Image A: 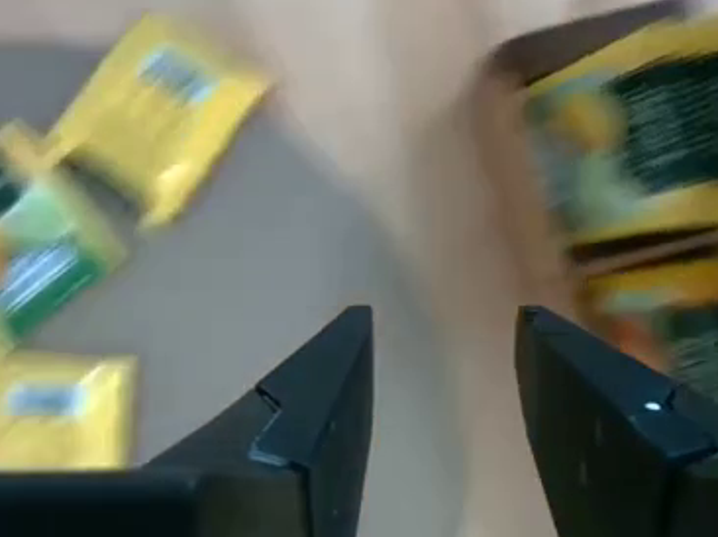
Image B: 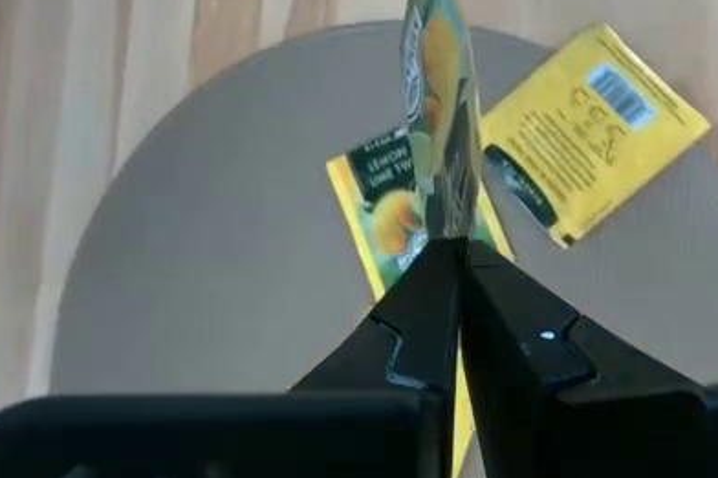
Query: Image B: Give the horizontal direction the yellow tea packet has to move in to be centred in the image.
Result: Left
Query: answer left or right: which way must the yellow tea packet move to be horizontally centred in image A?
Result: Right
